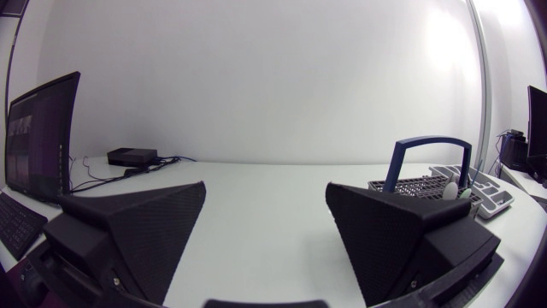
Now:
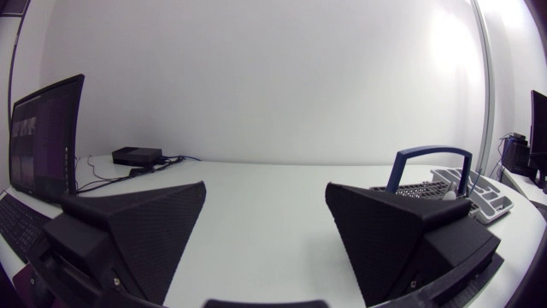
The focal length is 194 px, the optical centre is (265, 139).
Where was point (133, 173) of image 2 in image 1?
[128, 173]
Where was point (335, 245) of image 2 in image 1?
[334, 244]
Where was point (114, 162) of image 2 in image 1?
[110, 162]
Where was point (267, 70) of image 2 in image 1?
[262, 69]
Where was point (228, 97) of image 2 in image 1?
[224, 96]
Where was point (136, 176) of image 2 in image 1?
[131, 176]
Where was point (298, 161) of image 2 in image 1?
[295, 161]
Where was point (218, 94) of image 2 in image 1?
[214, 94]
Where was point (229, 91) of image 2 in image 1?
[225, 91]
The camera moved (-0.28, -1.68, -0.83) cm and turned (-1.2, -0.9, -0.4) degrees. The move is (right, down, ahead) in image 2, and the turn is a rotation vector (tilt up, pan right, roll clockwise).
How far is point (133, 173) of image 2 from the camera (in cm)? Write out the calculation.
Match in image 1: (128, 173)
Lens distortion: too large to triangulate
Depth ≈ 61.3 cm
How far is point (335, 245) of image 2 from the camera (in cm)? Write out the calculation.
Match in image 1: (334, 244)
Lens distortion: too large to triangulate
Depth ≈ 32.3 cm
